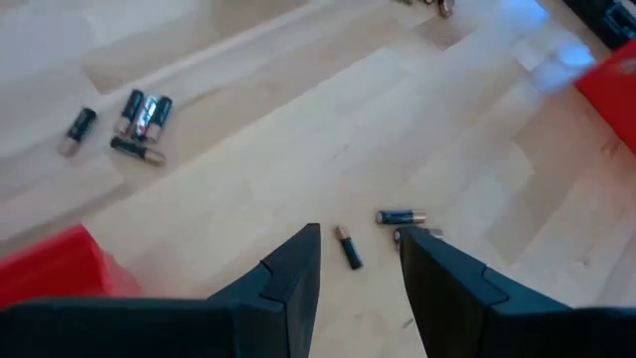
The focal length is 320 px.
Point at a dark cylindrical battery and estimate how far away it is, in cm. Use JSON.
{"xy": [164, 104], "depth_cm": 28.7}
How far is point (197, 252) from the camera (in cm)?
26.5
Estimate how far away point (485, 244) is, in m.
0.338
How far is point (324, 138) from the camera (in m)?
0.328
